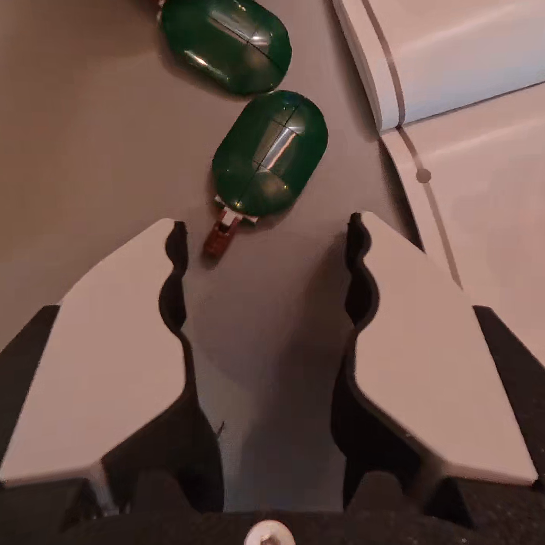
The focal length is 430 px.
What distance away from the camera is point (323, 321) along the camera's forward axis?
148mm

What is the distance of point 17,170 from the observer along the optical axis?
15.0 centimetres

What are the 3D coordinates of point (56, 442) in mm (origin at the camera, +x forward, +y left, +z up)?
(66, 32, -25)

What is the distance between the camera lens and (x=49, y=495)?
0.195ft

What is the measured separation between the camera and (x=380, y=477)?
0.061 meters

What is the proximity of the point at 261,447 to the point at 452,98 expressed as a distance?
0.448 feet

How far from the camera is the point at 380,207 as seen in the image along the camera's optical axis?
0.493ft

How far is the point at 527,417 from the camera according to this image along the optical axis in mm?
70

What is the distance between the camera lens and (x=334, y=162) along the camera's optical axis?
15.0cm

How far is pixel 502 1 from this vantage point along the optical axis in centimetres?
14.4

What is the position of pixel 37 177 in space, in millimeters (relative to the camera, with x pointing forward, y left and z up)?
(150, 83, 34)

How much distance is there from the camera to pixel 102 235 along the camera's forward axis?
0.149 m

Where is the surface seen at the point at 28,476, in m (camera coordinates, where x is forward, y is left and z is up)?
(0.062, 0.034, -0.028)
